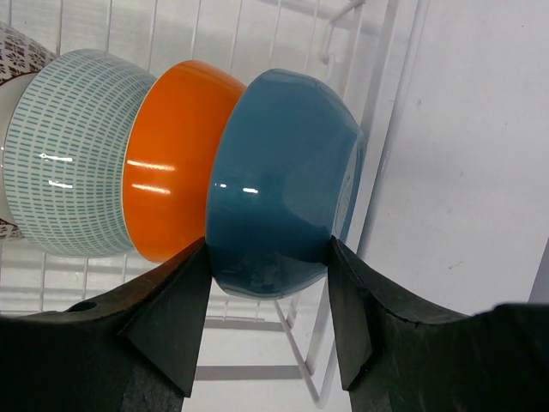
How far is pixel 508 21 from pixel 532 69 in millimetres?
57

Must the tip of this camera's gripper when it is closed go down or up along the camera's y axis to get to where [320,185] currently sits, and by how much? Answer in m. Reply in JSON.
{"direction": "up", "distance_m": 0.026}

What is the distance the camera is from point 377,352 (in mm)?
71

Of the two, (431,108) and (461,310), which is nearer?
(431,108)

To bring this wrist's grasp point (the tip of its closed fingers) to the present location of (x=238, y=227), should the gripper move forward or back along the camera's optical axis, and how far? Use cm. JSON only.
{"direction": "back", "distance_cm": 2.2}

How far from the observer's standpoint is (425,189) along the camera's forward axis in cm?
34.0

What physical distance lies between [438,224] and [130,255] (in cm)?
30.3

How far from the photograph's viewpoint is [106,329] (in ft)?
0.199

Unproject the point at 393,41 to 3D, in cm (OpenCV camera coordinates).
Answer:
(10.0, -14.5, 29.8)

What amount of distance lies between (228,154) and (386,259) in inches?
10.64

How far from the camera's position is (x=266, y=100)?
131 millimetres

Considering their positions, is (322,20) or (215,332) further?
(215,332)

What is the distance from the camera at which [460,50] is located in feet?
1.034

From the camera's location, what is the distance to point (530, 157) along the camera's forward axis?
1.188ft

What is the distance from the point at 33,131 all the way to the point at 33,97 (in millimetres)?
15

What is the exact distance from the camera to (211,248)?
13.1 cm

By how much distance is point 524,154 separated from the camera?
0.359 meters

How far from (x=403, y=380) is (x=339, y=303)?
5.6 centimetres

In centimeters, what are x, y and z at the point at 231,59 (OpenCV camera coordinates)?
(-4.0, -11.5, 26.8)

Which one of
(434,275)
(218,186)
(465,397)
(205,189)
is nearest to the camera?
(465,397)

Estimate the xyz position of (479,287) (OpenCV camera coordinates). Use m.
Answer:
(0.230, 0.096, 0.387)

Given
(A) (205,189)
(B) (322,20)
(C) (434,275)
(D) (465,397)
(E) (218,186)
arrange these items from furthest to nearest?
1. (C) (434,275)
2. (B) (322,20)
3. (A) (205,189)
4. (E) (218,186)
5. (D) (465,397)

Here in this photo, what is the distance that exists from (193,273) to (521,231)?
1.331 feet

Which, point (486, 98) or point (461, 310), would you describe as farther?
point (461, 310)

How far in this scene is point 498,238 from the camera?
377mm

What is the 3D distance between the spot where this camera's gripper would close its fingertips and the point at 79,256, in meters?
0.098

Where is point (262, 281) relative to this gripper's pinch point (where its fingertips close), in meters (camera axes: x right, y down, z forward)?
(-0.003, 0.014, -0.008)
